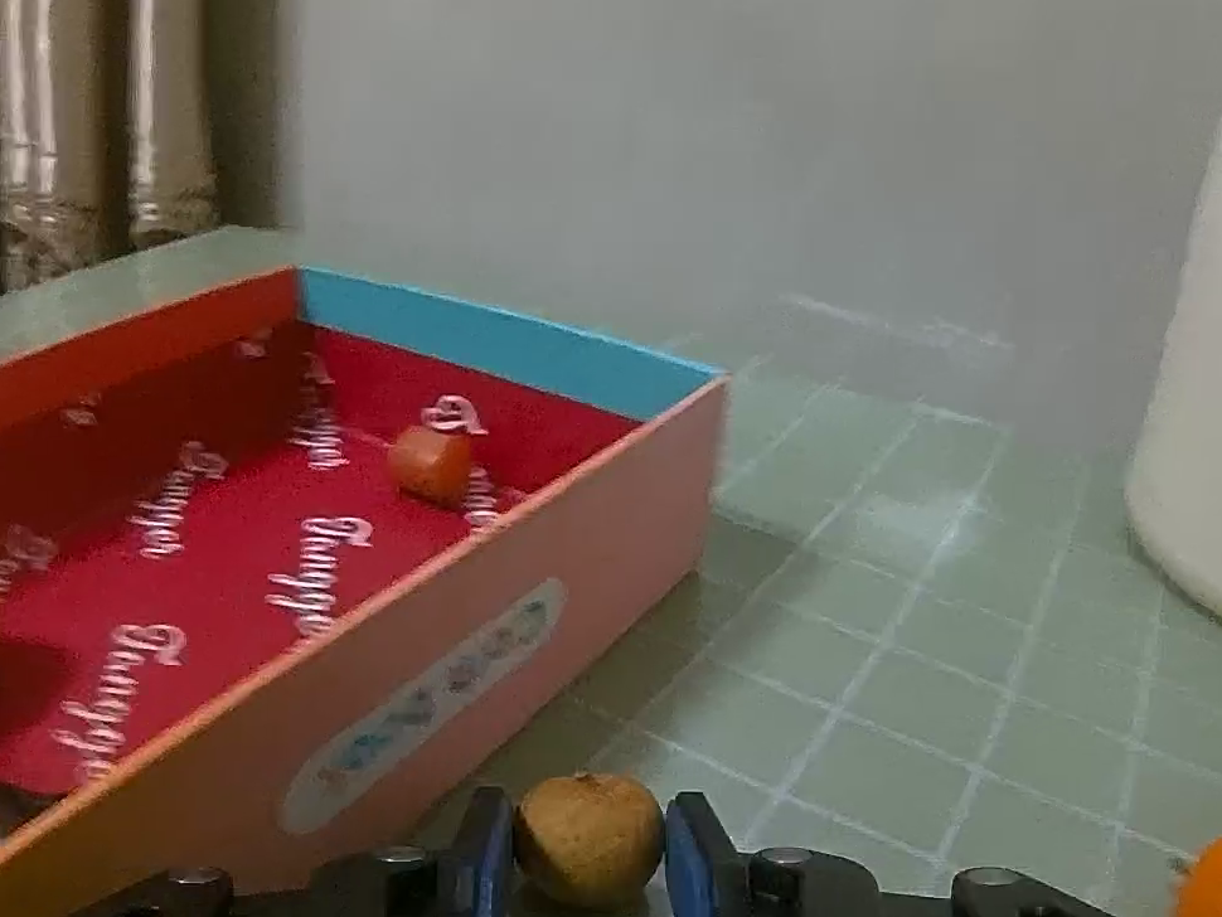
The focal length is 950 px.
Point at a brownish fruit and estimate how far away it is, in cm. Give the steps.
Pixel: (588, 834)
Endpoints: (584, 907), (591, 773)
Span in pixels = sqrt((591 - 584)^2 + (907 - 773)^2) = 134 px
Actual span: about 2.0 cm
Depth = focal length * actual span / span in pixels = 950 * 2.0 / 134 = 14.2 cm
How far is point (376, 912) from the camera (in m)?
0.082
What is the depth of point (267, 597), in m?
0.237
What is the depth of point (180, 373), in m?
0.279
